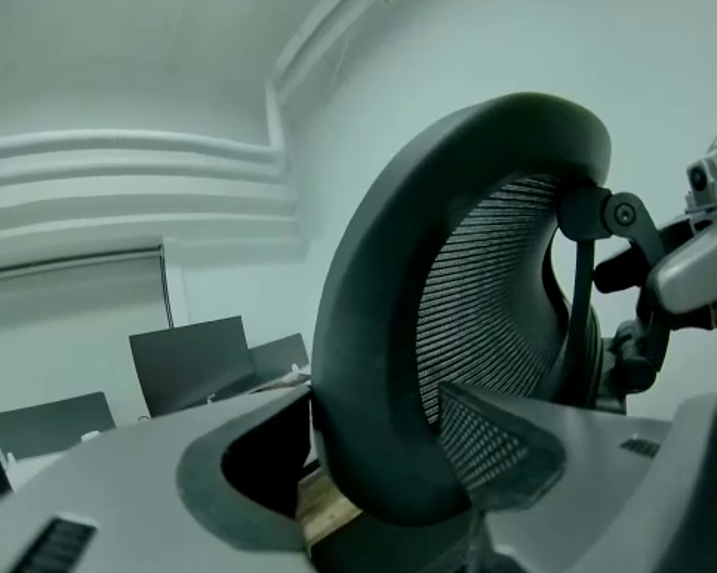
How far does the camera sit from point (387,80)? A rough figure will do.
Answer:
Roughly 107 cm.
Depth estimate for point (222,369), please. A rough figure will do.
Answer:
I'd estimate 106 cm.
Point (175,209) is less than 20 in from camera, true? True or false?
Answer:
false
